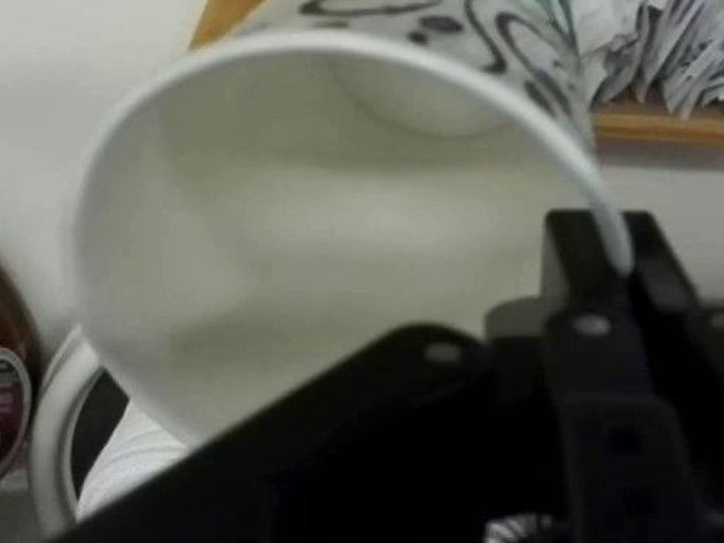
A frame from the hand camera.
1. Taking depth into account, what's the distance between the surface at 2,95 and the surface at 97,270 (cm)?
Looks like 25.1 cm.
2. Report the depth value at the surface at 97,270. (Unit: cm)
It's roughly 16.9 cm from the lens.
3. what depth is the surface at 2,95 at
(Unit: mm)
I'd say 392 mm.
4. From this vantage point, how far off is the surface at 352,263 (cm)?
The surface at 352,263 sits about 21.5 cm away.
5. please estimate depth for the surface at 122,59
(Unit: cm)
The depth is 38.5 cm.
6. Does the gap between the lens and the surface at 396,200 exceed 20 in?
No.
